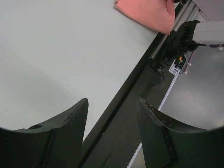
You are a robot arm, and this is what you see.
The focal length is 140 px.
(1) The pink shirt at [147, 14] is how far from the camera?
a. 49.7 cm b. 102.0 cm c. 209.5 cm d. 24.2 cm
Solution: a.
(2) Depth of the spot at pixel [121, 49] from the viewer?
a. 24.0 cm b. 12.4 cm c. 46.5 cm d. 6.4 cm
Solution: c.
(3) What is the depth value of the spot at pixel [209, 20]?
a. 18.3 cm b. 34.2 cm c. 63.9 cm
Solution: c.
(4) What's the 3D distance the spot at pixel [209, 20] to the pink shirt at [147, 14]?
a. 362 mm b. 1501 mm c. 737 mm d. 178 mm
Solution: a.
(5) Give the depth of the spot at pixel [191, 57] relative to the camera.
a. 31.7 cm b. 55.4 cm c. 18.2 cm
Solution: b.
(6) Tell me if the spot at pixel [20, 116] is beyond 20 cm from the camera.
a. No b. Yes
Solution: b.
